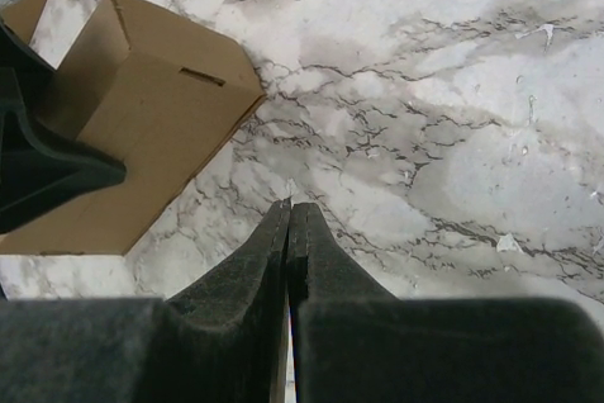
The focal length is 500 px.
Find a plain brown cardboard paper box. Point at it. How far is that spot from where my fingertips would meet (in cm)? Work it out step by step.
Where the fingertips would meet: at (293, 209), depth ~ 14.9 cm
Plain brown cardboard paper box: at (155, 89), depth ~ 26.6 cm
Forward = object depth - fingertip depth = 26.6 - 14.9 = 11.7 cm
Right of the fingertips ~ -8.0 cm
Down from the fingertips ~ -5.0 cm
Total distance = sqrt(forward**2 + right**2 + down**2) = sqrt(11.7**2 + (-8.0)**2 + (-5.0)**2) = 15.0 cm
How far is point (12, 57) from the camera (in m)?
0.265
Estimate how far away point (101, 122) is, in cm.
26.6
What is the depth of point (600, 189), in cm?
18.7
